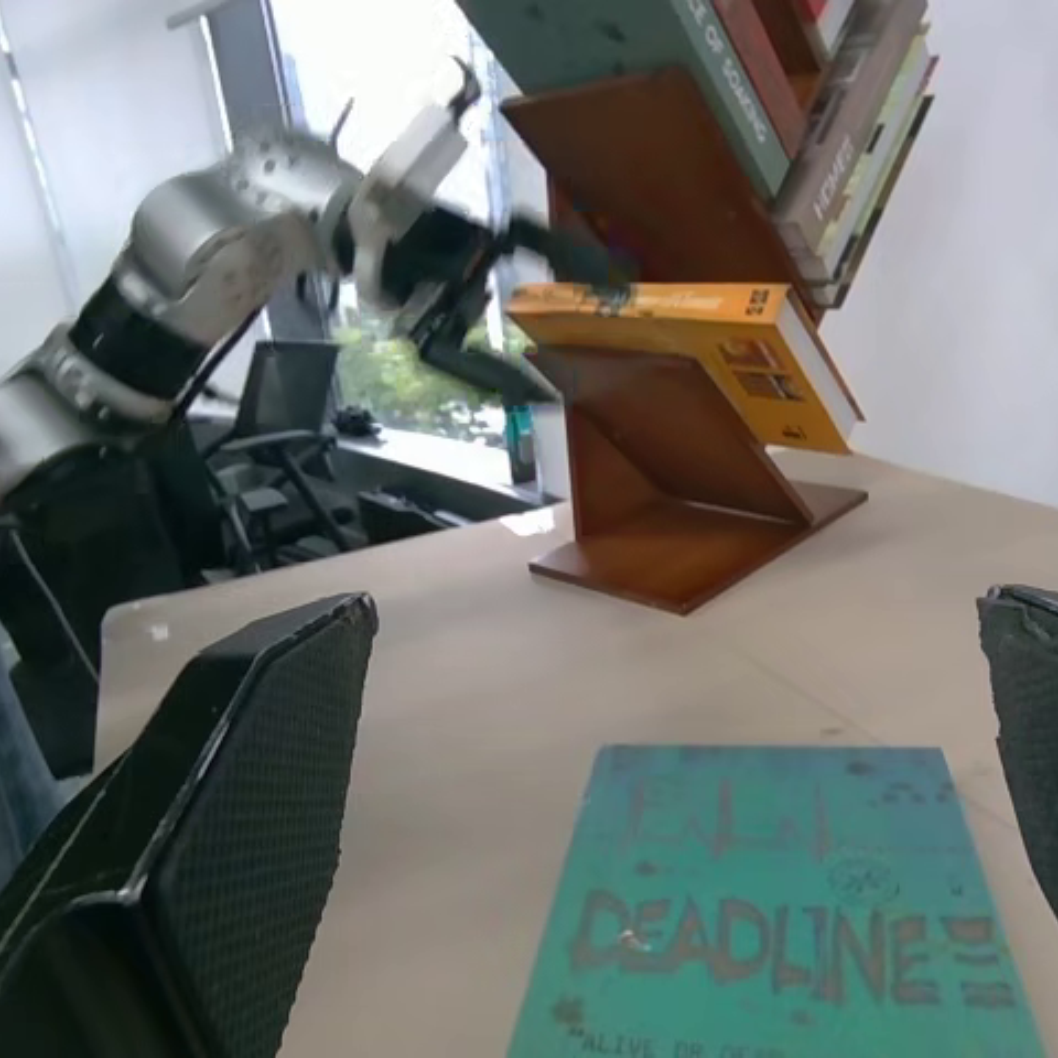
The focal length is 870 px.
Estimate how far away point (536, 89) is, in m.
0.58
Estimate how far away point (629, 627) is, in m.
0.59
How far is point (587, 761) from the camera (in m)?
0.46
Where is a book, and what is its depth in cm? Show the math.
Location: (768, 902)
Edges: (554, 901), (992, 901)
Apparent span = 992 − 554 = 438 px
Physical span ≈ 16.2 cm
Distance from the camera = focal length × physical span ÷ apparent span = 870 × 16.2 ÷ 438 = 32.2 cm
